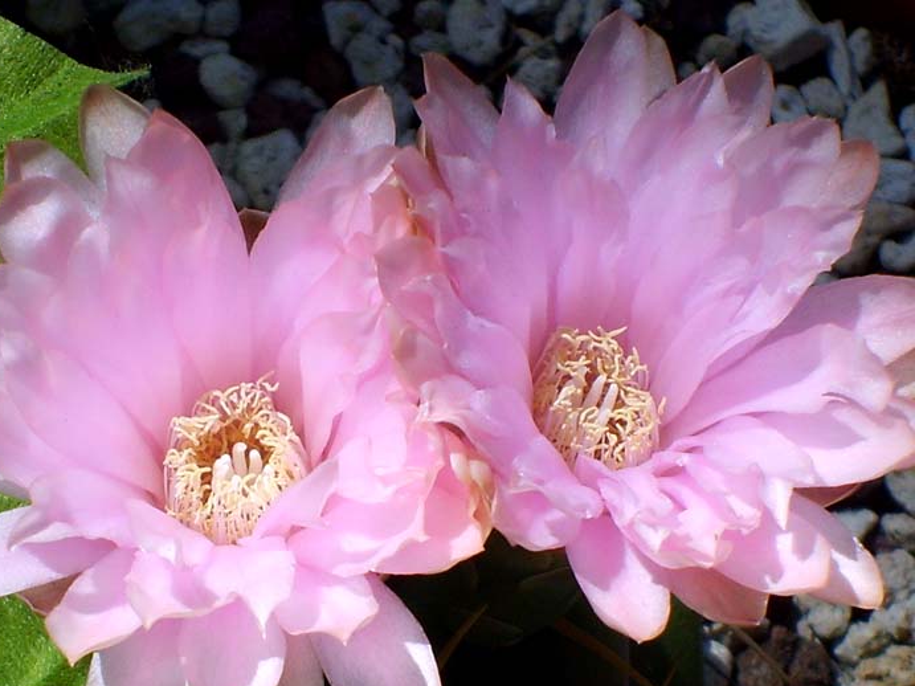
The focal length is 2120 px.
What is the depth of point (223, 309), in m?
0.220
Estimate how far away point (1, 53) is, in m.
0.266
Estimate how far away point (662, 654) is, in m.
0.288
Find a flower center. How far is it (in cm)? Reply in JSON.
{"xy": [231, 461], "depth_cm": 23.8}
